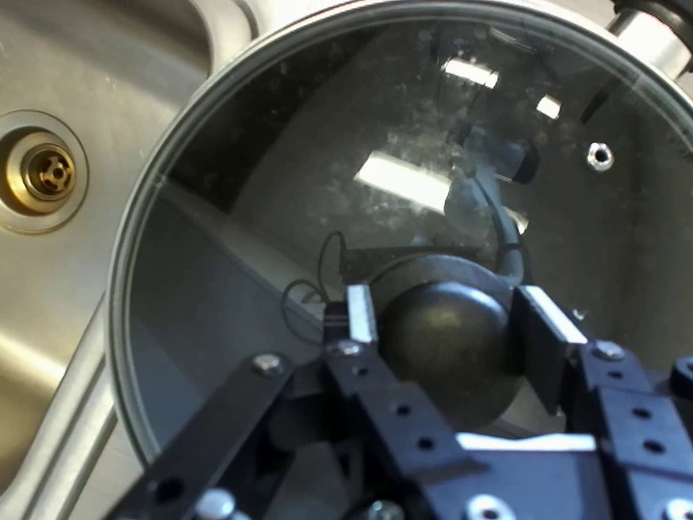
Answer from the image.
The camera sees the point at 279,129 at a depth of 21.2 cm.
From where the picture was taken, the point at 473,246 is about 20.8 cm away.
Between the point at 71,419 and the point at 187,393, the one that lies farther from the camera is the point at 71,419.
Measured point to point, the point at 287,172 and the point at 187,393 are 10.2 cm apart.
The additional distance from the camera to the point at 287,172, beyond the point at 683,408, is 9.9 cm.
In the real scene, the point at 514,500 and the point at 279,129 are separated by 16.9 cm, point to point.
